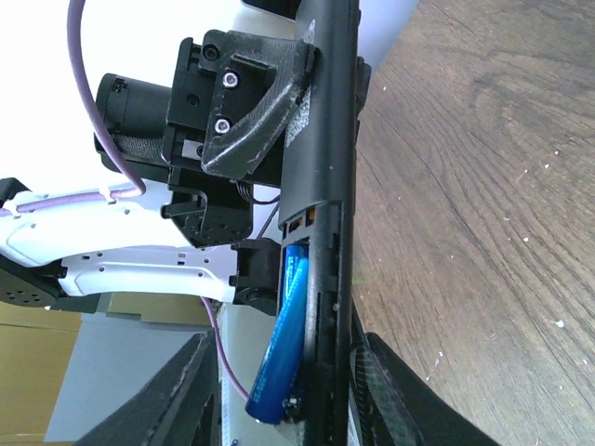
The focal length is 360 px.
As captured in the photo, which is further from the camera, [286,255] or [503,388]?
[503,388]

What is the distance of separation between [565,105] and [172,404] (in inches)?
13.93

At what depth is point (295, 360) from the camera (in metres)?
0.092

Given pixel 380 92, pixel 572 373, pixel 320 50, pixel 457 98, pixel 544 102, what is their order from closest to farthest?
pixel 320 50, pixel 572 373, pixel 544 102, pixel 457 98, pixel 380 92

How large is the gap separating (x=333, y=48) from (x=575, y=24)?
31.3cm

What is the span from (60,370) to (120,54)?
3.002m

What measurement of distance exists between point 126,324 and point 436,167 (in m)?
3.285

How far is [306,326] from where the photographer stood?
0.092 meters

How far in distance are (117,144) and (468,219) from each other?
1.007 feet

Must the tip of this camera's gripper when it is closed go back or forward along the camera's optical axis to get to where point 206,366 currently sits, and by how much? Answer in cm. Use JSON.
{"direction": "back", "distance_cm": 2.1}

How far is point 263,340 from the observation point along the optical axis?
0.695 metres

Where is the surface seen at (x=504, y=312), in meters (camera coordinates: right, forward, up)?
(0.171, 0.294, -0.073)

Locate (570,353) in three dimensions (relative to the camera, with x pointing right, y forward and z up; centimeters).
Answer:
(18.8, 24.6, -8.9)

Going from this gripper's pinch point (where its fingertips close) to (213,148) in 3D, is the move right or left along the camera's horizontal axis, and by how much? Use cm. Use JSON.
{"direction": "left", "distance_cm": 3.8}

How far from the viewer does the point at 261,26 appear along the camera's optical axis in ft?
0.620

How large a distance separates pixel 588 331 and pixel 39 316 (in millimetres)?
3619

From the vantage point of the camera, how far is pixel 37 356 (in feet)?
9.004

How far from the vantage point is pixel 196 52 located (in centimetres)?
18.2

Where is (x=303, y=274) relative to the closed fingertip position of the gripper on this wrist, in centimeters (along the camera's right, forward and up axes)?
(0.1, 0.7, 2.0)

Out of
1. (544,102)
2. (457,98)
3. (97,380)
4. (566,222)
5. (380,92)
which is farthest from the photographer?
(97,380)

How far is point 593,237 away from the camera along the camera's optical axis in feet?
0.822

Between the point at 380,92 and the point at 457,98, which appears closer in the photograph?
the point at 457,98

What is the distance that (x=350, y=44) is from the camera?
109 mm

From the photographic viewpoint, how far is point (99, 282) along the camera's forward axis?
40.5 cm

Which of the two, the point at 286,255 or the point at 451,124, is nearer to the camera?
the point at 286,255

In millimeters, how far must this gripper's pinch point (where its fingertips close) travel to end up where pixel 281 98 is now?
78

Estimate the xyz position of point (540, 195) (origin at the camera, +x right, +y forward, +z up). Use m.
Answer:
(0.198, 0.290, 0.022)
